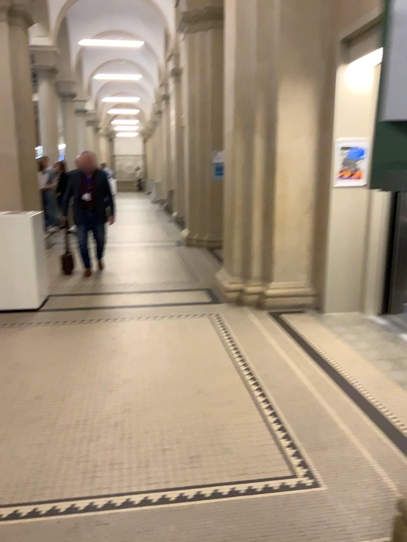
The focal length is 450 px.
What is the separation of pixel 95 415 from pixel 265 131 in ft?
10.6

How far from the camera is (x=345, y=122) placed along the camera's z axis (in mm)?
4348

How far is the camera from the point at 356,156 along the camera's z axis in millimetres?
4312

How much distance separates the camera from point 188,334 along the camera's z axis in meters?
4.02

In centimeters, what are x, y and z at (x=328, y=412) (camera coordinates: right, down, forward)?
(75, 87, 273)

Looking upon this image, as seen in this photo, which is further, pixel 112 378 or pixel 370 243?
pixel 370 243

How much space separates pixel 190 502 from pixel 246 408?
2.80 ft

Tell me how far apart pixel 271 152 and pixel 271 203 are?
0.52 metres

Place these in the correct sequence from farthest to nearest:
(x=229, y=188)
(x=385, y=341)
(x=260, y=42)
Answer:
(x=229, y=188), (x=260, y=42), (x=385, y=341)

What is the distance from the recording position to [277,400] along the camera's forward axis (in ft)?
9.46

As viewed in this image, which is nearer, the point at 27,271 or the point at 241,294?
the point at 27,271

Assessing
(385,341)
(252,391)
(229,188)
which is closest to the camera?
(252,391)

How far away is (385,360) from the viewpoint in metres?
3.51

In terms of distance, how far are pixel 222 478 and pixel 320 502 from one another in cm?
45

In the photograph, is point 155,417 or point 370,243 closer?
point 155,417

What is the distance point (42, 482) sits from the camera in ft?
6.98

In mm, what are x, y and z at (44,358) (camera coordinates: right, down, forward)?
(-1262, 699, 3562)

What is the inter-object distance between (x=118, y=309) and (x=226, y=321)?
45.9 inches

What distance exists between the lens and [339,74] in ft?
14.0

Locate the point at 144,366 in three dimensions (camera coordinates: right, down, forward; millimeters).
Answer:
(-452, 729, 3391)

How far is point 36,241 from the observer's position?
15.5 ft

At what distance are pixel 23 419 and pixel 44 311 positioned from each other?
2.13 metres

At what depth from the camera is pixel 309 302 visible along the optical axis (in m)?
4.80
